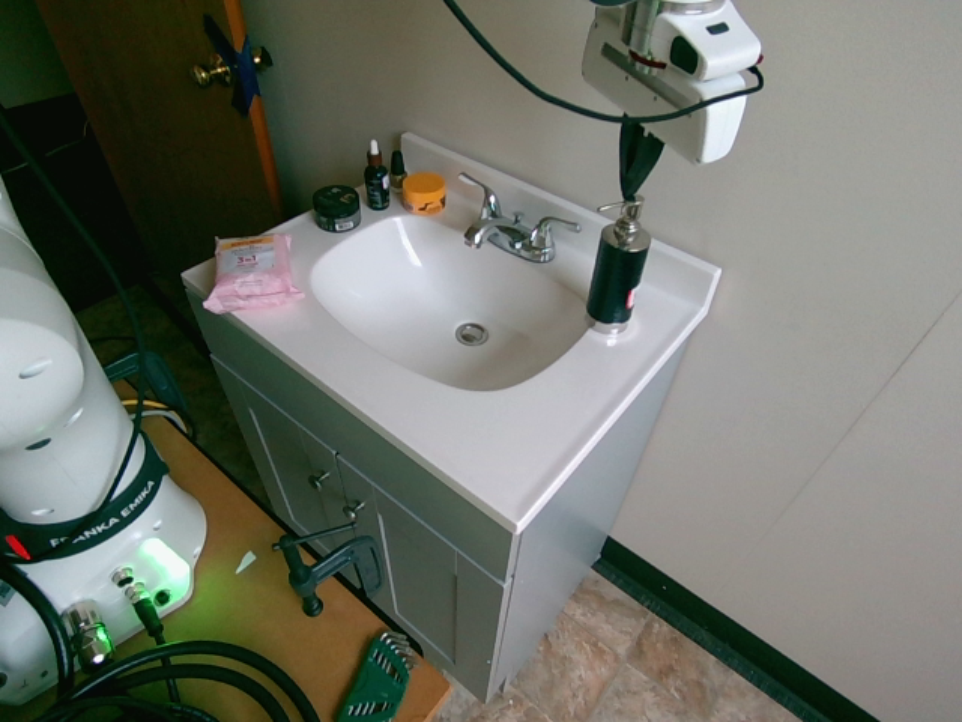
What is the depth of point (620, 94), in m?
0.606
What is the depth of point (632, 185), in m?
0.657
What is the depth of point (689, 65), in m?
0.498
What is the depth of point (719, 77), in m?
0.496
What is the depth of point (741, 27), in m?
0.497
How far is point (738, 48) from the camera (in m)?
0.485
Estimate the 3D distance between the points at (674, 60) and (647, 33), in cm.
3.5
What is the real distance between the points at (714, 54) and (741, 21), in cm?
5.4
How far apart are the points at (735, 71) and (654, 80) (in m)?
0.086
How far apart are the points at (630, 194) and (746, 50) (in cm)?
20.3
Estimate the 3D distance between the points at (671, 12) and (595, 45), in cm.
13.1
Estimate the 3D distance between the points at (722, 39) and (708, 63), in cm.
2.6
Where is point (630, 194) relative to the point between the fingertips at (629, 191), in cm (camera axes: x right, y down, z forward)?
-0.1, 0.6, -0.9
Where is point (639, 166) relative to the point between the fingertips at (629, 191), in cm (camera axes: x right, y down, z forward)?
-0.1, -1.3, -4.9
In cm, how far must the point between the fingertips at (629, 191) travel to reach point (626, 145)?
5.9
